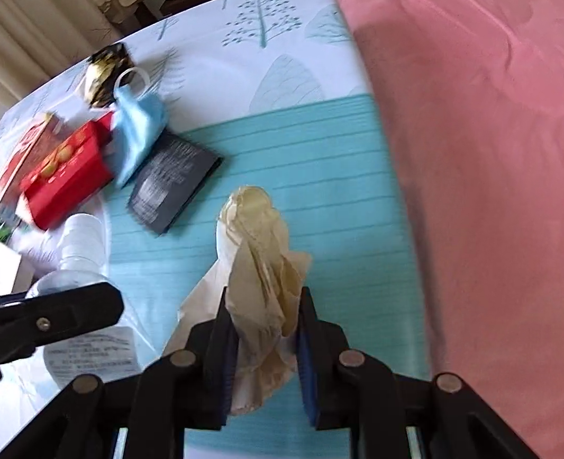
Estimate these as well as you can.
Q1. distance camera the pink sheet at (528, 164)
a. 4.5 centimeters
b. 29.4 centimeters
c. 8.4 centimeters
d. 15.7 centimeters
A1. b

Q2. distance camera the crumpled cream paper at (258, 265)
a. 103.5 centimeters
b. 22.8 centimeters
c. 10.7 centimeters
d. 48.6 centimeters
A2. c

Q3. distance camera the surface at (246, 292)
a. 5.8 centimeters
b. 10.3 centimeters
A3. b

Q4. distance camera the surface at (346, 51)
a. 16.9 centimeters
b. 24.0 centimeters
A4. b

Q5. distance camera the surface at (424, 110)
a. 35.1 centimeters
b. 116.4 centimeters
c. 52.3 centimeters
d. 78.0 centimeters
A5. a

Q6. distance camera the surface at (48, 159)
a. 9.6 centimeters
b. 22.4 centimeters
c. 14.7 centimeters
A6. b

